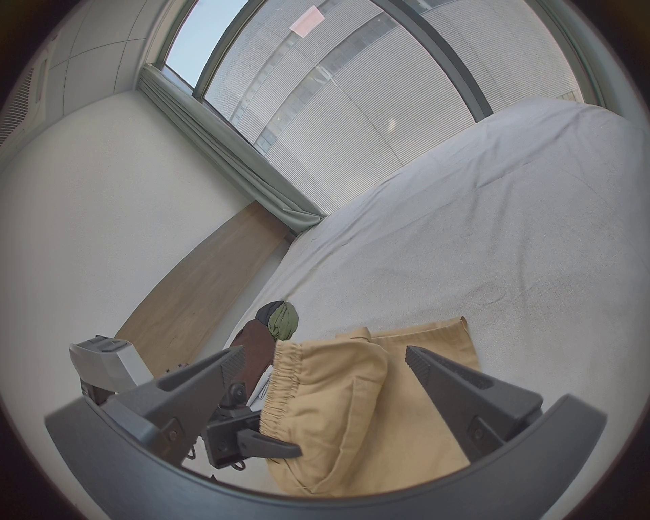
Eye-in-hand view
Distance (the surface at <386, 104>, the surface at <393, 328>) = 48.9 in.
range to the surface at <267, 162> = 45.4 in.
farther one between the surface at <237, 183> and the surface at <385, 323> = The surface at <237, 183>.
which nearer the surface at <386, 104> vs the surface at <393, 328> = The surface at <393, 328>.
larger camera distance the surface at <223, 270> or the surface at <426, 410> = The surface at <223, 270>.
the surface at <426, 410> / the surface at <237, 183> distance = 62.5 in.
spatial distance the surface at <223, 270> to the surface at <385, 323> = 40.1 in.
